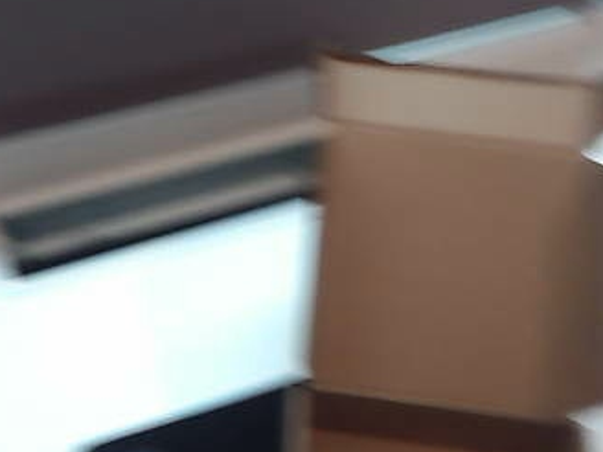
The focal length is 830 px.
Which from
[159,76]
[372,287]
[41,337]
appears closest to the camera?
[372,287]

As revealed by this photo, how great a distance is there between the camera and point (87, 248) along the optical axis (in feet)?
2.32

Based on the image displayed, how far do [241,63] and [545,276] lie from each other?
34.7 centimetres

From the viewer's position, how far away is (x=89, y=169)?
2.447 feet

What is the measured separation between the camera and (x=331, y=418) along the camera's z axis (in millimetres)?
612

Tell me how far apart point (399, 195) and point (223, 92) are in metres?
0.26

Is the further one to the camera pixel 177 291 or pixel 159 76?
pixel 159 76

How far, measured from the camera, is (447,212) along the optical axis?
0.60 meters

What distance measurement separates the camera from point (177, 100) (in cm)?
78.1

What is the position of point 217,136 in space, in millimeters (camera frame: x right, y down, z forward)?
(-79, -85, 788)

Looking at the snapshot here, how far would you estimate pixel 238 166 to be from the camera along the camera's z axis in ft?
2.58

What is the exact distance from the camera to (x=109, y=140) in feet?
2.42

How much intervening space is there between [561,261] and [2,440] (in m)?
0.42

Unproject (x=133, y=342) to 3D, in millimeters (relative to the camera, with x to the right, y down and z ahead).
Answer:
(-134, 93, 657)

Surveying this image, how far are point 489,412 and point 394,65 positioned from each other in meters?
0.26

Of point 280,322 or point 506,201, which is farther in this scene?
point 280,322

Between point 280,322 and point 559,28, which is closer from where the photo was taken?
point 280,322

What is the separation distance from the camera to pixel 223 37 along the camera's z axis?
74.4 cm

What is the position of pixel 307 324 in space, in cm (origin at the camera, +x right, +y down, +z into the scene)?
(0.4, 6.9, 58.9)

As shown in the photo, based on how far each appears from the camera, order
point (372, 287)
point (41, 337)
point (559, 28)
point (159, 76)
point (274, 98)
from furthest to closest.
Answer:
point (559, 28) > point (274, 98) > point (159, 76) > point (41, 337) > point (372, 287)

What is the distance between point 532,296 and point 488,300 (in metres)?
0.03

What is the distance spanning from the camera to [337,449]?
0.62 metres

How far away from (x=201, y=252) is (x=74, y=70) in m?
0.19
